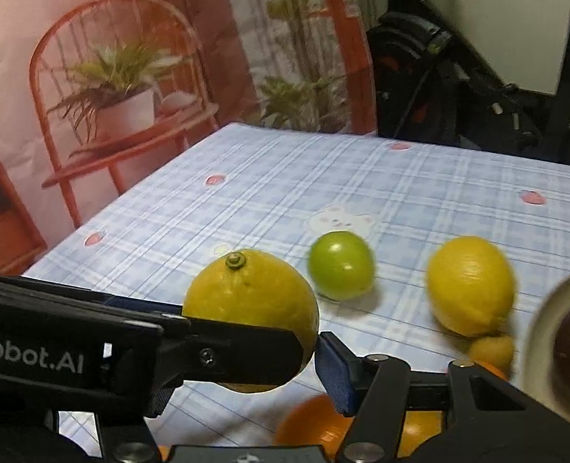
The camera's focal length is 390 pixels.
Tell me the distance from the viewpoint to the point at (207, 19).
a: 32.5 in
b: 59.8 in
a: 32.5 in
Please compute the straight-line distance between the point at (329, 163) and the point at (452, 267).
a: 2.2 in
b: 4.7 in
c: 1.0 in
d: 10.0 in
d: 10.0 in
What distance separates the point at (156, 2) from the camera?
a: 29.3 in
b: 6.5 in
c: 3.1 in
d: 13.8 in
a: 29.3 in
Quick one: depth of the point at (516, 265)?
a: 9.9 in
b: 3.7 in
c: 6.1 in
a: 9.9 in
